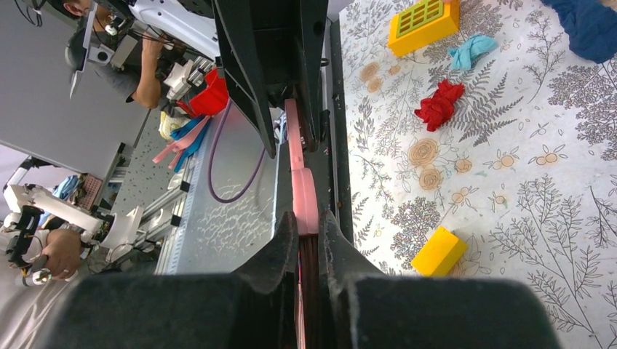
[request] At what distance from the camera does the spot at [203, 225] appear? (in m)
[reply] 0.730 m
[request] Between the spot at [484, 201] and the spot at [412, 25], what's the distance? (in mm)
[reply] 293 mm
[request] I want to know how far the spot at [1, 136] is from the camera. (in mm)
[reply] 1772 mm
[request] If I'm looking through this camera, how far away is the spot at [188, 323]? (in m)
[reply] 0.031 m
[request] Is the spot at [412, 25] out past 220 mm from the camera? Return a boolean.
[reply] true
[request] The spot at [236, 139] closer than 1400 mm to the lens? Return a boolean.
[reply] true
